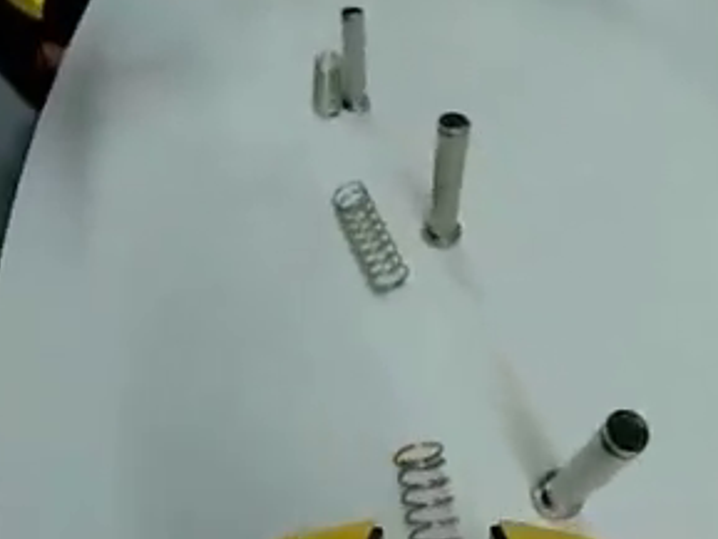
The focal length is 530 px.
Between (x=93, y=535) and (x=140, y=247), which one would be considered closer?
(x=93, y=535)

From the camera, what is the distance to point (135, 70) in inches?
13.24

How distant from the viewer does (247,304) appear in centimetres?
20.0

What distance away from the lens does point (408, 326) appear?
190mm

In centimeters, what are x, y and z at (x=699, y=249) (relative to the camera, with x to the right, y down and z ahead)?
(16.0, -1.2, 21.2)

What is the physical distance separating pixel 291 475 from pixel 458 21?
34.4cm

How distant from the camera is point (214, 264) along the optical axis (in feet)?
0.700

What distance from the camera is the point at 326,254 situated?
214mm

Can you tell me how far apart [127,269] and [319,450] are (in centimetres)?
11.8

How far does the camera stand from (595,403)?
0.545 ft

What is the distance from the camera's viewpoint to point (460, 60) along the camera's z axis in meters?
0.322

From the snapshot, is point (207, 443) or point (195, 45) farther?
point (195, 45)

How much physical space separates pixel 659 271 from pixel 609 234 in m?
0.029

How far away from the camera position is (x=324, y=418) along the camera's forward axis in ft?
0.551

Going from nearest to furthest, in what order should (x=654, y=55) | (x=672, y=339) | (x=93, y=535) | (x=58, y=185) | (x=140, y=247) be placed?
1. (x=93, y=535)
2. (x=672, y=339)
3. (x=140, y=247)
4. (x=58, y=185)
5. (x=654, y=55)

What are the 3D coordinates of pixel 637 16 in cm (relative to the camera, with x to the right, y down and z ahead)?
(25.3, -24.5, 40.4)

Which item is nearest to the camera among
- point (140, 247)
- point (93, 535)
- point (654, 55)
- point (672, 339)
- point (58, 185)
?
point (93, 535)

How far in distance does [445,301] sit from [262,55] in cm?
23.1

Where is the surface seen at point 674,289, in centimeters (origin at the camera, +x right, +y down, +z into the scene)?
(13.5, 0.7, 19.7)

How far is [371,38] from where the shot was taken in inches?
13.59

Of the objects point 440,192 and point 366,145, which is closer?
point 440,192

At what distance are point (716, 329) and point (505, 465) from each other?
4.48 inches

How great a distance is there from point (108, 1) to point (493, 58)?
15.72 inches
